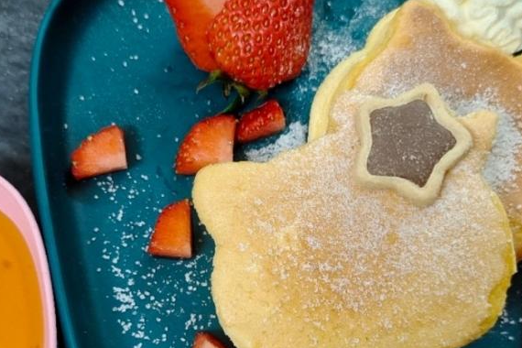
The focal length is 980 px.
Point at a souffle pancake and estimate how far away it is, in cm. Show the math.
Position in the image: (359, 245)
Edge pixels: (222, 325), (493, 141)
Apparent size = sqrt((493 - 222)^2 + (325 - 141)^2) = 328 px
Real size ≈ 9.5 cm
Depth = focal length * real size / apparent size = 980 * 9.5 / 328 = 28.4 cm
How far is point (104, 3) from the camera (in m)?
0.322
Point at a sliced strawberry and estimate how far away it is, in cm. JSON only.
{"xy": [269, 16], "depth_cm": 29.9}
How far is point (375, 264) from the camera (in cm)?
28.5
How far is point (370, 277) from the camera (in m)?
0.285
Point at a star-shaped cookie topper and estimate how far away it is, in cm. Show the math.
Position in the image: (408, 144)
Edge pixels: (361, 183), (449, 110)
Apparent size = sqrt((449 - 361)^2 + (183 - 110)^2) = 114 px
Real size ≈ 3.3 cm
Depth = focal length * real size / apparent size = 980 * 3.3 / 114 = 28.4 cm
